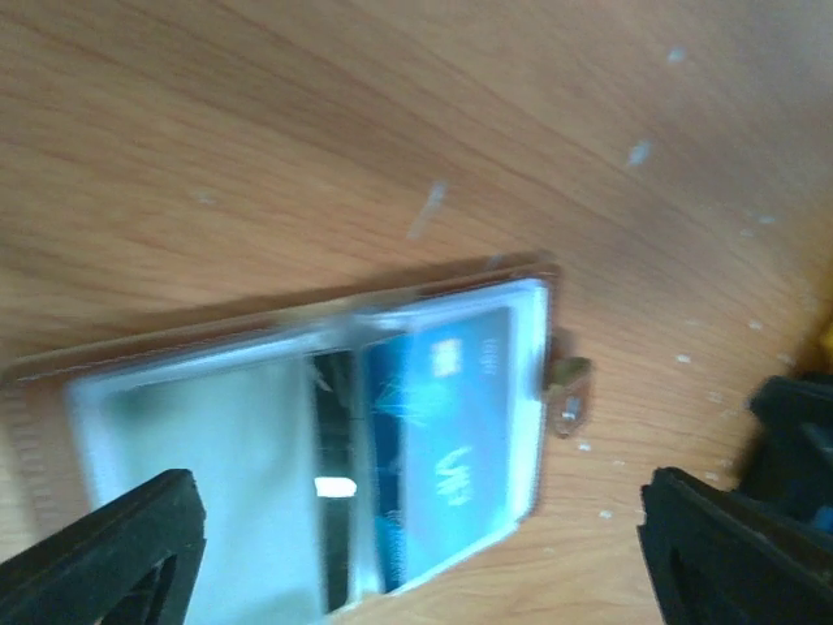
The separation between the fingertips and the blue credit card at (x=437, y=380) measures 5.7 cm.
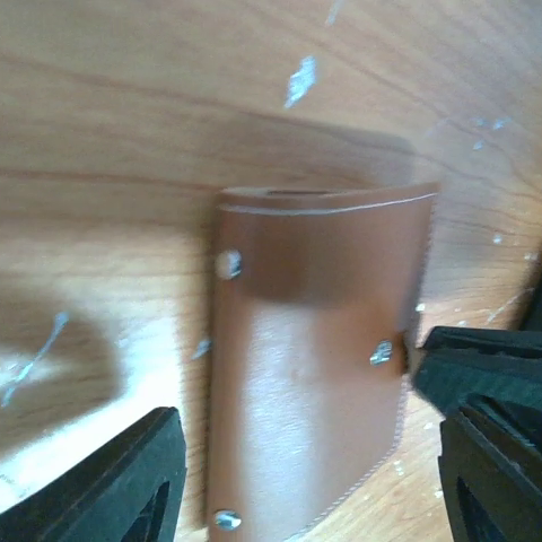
The separation between the fingertips and the brown cover at (x=306, y=420) measures 2.5 cm.
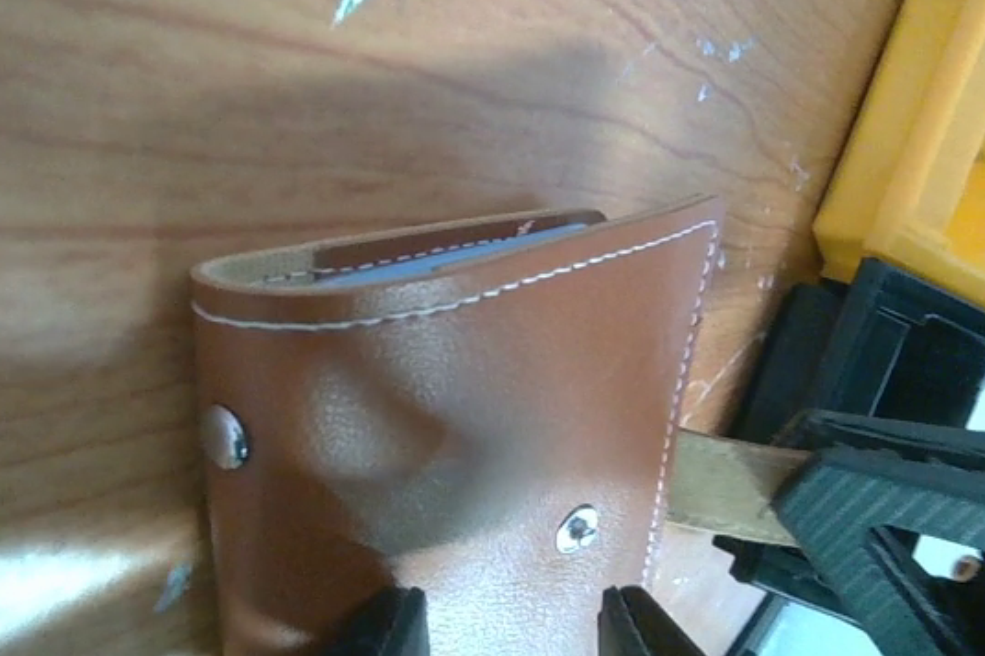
The separation between the fingertips and the brown cover at (x=434, y=416) measures 3.5 cm.
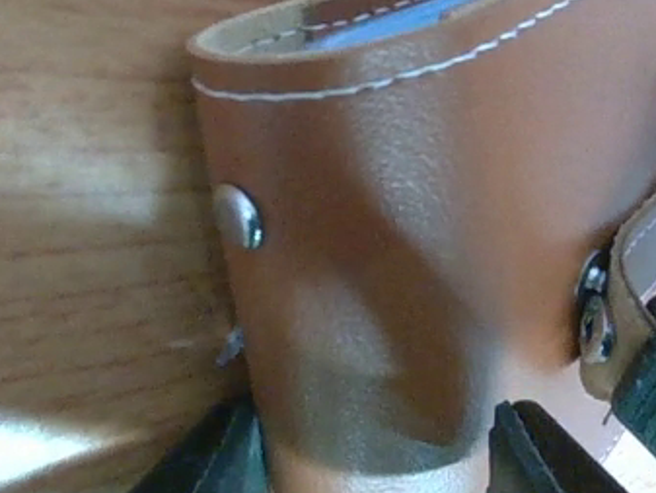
The separation between the fingertips and the brown cover at (x=438, y=172) measures 4.2 cm.
